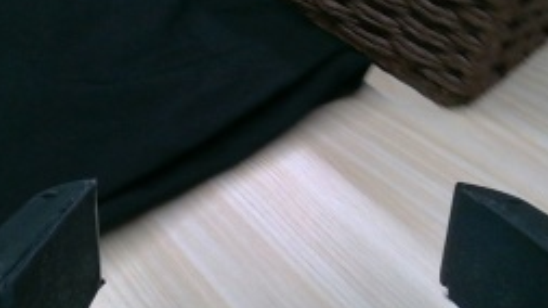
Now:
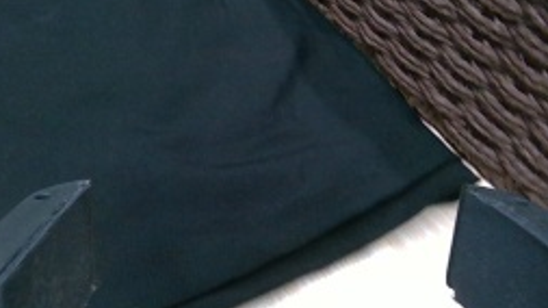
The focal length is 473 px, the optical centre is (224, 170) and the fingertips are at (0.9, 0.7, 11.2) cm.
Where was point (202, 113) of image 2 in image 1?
[97, 40]
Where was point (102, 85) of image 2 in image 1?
out of view
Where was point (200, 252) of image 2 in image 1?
[104, 159]
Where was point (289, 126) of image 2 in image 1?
[184, 43]
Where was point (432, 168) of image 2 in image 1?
[325, 56]
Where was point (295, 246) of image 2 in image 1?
[200, 140]
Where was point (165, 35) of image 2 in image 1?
out of view
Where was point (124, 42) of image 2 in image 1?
out of view
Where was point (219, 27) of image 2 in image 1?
out of view
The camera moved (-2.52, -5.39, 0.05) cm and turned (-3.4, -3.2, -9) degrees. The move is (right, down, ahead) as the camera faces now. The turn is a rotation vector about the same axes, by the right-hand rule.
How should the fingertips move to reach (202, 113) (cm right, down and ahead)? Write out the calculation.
Same point in image 1: (97, 40)
Lens distortion: small
With the camera's turn undone = (97, 40) rotated by (3.4, 3.2, 9) degrees = (147, -5)
Disparity in y = -5 - 113 = -118 px
Pixels from centre = -5 - 170 = -175 px
Depth = (focal length × move down - pixels from centre × move ahead) / disparity = (473 × (-5.39) - (-175) × 0.05) / (-118) = (-2549.47 - (-8.75)) / (-118) = -2540.72 / (-118) = 21.5 cm
Right of the camera = (x - centre x) × depth / focal length = (202 - 224) × 21.5 / 473 = -1.0 cm
Down from the camera = (y - centre y) × depth / focal length = (113 - 170) × 21.5 / 473 = -2.6 cm
From the fingertips = (right, down, depth) - fingertips = (-1.0, -2.6, 21.5) - (0.9, 0.7, 11.2) = (-1.9, -3.3, 10.3) cm
Between the fingers? no
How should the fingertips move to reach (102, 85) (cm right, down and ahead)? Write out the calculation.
Same point in image 1: out of view, so can't triangulate
Depth by eye ≈ 22.2 cm
Right of the camera = (x - centre x) × depth / focal length = (102 - 224) × 22.2 / 473 = -5.7 cm
Down from the camera = (y - centre y) × depth / focal length = (85 - 170) × 22.2 / 473 = -4.0 cm
From the fingertips = (right, down, depth) - fingertips = (-5.7, -4.0, 22.2) - (0.9, 0.7, 11.2) = (-6.6, -4.7, 11.0) cm
Between the fingers? no
